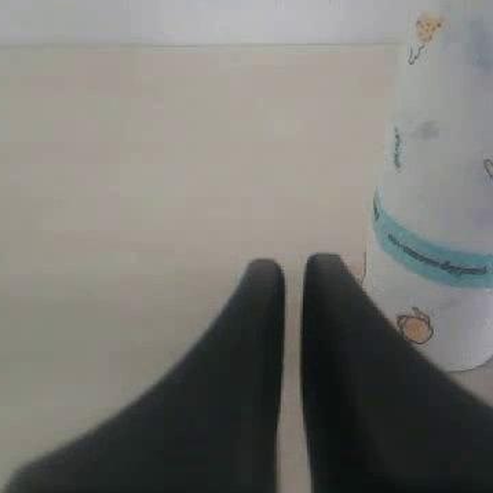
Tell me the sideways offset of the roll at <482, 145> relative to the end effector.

right 7.3 centimeters

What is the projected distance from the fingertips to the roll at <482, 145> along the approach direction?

15.3 centimeters

